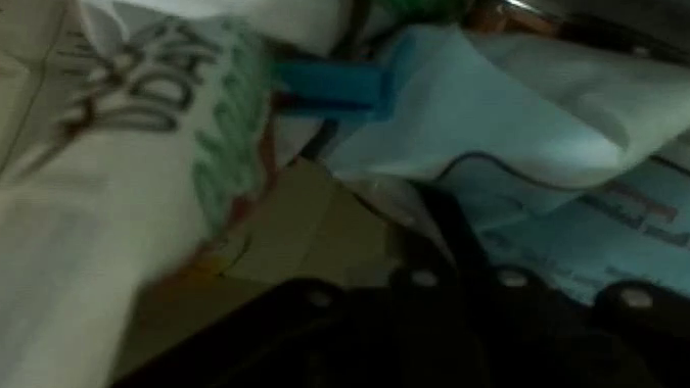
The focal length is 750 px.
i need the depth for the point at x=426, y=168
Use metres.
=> 0.161 metres
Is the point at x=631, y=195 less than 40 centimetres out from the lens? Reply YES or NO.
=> YES
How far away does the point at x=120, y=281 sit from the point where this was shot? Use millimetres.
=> 92 millimetres
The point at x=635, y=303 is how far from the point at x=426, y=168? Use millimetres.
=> 52 millimetres
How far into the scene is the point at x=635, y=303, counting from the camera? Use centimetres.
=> 12.2 centimetres
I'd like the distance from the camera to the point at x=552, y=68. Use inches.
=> 6.3 inches
